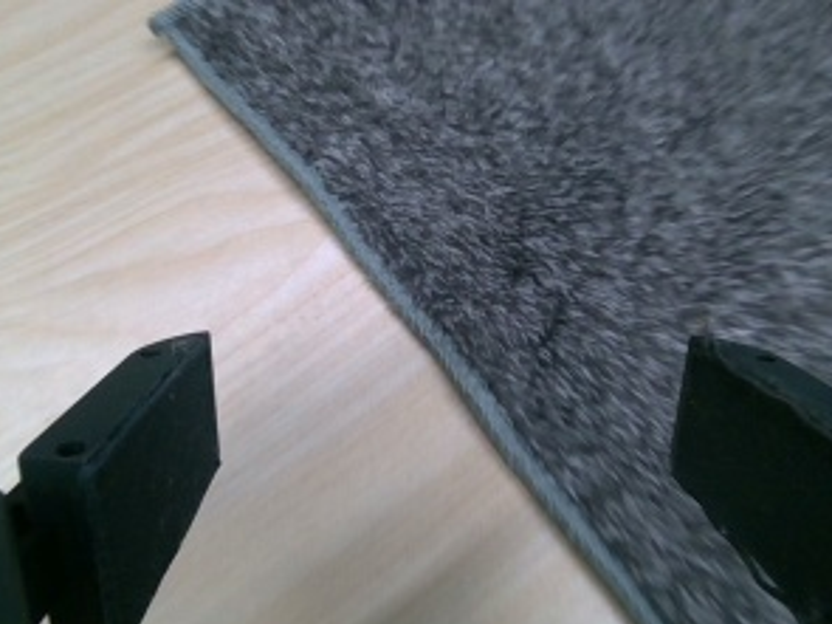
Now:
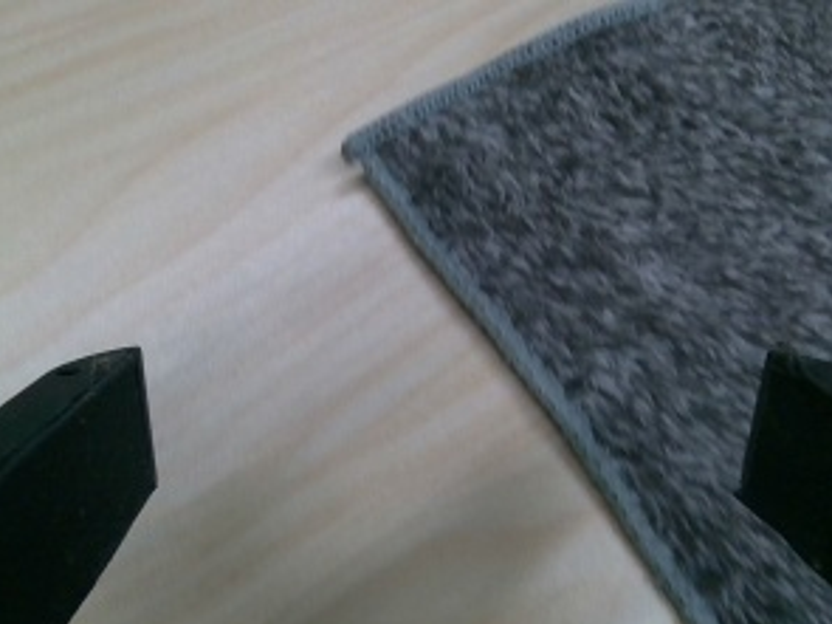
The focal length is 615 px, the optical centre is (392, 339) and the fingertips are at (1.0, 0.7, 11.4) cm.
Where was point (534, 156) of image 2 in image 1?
[300, 27]
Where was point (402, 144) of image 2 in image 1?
[194, 19]
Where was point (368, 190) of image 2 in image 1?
[172, 54]
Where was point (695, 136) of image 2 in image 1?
[428, 8]
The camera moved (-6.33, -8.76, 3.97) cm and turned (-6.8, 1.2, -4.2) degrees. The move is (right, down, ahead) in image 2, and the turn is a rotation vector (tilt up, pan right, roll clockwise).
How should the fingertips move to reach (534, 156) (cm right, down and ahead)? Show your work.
Match in image 1: (300, 27)
Lens distortion: small
Without the rotation = (300, 27) rotated by (6.8, -1.2, 4.2) degrees = (307, -79)
Shift in y = -79 - 156 = -235 px
Pixels from centre = -79 - 339 = -418 px
Depth = (focal length * move down - pixels from centre * move ahead) / shift = (615 * (-8.76) - (-418) * 3.97) / (-235) = (-5387.4 - (-1659.46)) / (-235) = -3727.94 / (-235) = 15.9 cm
Right of the camera = (x - centre x) * depth / focal length = (534 - 392) * 15.9 / 615 = 3.7 cm
Down from the camera = (y - centre y) * depth / focal length = (156 - 339) * 15.9 / 615 = -4.7 cm
Offset = (right, down, depth) - fingertips = (3.7, -4.7, 15.9) - (1.0, 0.7, 11.4) = (2.7, -5.4, 4.5) cm
Would the fingertips close on that exact spot? no
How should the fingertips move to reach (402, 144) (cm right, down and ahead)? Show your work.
Match in image 1: (194, 19)
Lens distortion: small
Without the rotation = (194, 19) rotated by (6.8, -1.2, 4.2) degrees = (193, -99)
Shift in y = -99 - 144 = -243 px
Pixels from centre = -99 - 339 = -438 px
Depth = (focal length * move down - pixels from centre * move ahead) / shift = (615 * (-8.76) - (-438) * 3.97) / (-243) = (-5387.4 - (-1738.86)) / (-243) = -3648.54 / (-243) = 15.0 cm
Right of the camera = (x - centre x) * depth / focal length = (402 - 392) * 15.0 / 615 = 0.2 cm
Down from the camera = (y - centre y) * depth / focal length = (144 - 339) * 15.0 / 615 = -4.8 cm
Offset = (right, down, depth) - fingertips = (0.2, -4.8, 15.0) - (1.0, 0.7, 11.4) = (-0.8, -5.5, 3.6) cm
Would the fingertips close on that exact spot? no
